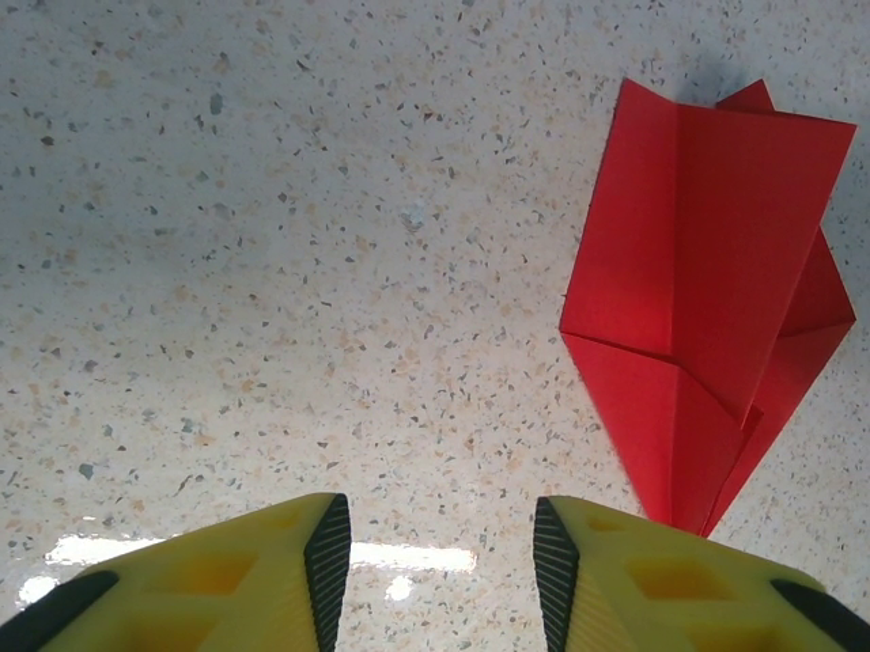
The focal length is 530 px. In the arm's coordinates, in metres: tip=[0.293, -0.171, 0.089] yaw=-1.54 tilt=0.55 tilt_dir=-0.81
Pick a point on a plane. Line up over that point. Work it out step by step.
Plane: pixel (706, 272)
Spot straight below the gripper: (338, 407)
Offset right in the image: about 0.133 m
Offset up in the image: about 0.042 m
Image right, in the arm's axes = (cos(yaw), sin(yaw)) = (cos(-1.54), sin(-1.54)) = (0.031, -1.000)
Image up, in the arm's axes = (-sin(yaw), cos(yaw)) = (1.000, 0.031)
Move = offset right * image right + offset up * image up = 0.133 * (0.031, -1.000) + 0.042 * (1.000, 0.031) = (0.046, -0.132) m
Target = tip + move = (0.293, -0.171) + (0.046, -0.132) = (0.339, -0.303) m
Length of the move = sqrt(0.046^2 + (-0.132)^2) = 0.140 m
Lined up already (within 0.02 m)? 0.140 >= 0.02, so no
